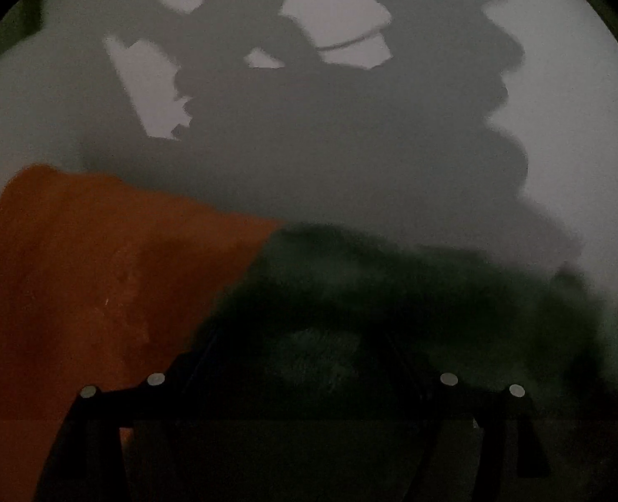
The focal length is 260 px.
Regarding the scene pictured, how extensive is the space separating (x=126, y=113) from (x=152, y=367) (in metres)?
0.702

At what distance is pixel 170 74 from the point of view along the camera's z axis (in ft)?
1.341

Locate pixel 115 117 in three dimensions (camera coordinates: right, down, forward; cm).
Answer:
(-57.0, -40.8, 52.1)

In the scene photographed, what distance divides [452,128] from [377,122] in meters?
0.133

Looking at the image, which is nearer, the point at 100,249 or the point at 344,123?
the point at 100,249

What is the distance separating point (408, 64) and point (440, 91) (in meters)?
0.067

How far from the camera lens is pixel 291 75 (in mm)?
376

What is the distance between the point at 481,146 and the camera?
352 mm

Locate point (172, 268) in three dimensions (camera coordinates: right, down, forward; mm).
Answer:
(-142, 18, 241)

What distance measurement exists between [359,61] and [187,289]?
411 millimetres

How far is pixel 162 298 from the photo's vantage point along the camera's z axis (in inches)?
8.64

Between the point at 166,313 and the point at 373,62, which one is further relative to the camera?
the point at 373,62

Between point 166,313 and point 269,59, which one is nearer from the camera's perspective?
point 166,313

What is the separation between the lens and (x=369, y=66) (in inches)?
12.90

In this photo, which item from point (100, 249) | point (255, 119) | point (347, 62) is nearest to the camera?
point (100, 249)

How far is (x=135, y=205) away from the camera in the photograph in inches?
11.35

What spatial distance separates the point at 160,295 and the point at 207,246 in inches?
2.91

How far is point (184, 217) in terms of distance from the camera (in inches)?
11.24

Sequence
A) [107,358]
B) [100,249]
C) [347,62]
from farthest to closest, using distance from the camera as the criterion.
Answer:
[347,62] > [100,249] > [107,358]

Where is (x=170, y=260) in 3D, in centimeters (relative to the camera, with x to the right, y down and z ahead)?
(-14.8, 0.9, 24.6)

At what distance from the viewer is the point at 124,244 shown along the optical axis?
250mm

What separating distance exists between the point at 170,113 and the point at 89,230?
384 millimetres

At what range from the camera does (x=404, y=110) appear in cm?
36.6
